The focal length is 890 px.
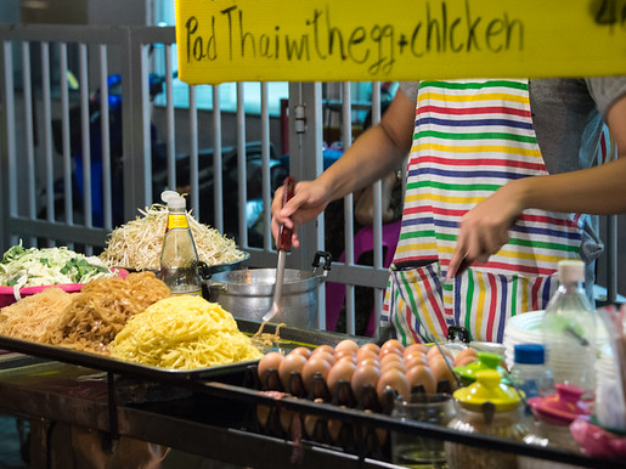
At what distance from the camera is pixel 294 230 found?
2318mm

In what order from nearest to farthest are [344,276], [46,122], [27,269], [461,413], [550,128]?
1. [461,413]
2. [550,128]
3. [27,269]
4. [344,276]
5. [46,122]

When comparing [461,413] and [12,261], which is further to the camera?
[12,261]

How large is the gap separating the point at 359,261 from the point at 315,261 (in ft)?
6.47

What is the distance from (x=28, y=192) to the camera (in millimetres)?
5286

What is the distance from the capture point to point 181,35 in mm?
1661

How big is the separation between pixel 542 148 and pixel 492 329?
0.46m

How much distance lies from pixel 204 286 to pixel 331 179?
447mm

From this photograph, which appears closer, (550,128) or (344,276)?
(550,128)

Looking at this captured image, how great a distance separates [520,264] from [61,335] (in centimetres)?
111

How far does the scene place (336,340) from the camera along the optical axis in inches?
78.8

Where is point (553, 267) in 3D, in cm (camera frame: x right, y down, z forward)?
(59, 8, 217)

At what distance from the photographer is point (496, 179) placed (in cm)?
221

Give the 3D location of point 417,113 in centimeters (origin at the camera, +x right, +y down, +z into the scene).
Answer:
(27, -32, 235)

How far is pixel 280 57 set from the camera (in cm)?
151

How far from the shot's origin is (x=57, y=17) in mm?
7482

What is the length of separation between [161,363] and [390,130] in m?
1.07

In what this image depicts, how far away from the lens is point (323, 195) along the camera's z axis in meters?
2.36

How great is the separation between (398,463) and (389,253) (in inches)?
110

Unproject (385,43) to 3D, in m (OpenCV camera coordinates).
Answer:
(0.11, -0.30, 1.39)

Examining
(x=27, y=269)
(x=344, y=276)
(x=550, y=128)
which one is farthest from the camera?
(x=344, y=276)

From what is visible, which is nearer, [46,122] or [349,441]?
[349,441]

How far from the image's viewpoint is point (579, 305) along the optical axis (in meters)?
1.47
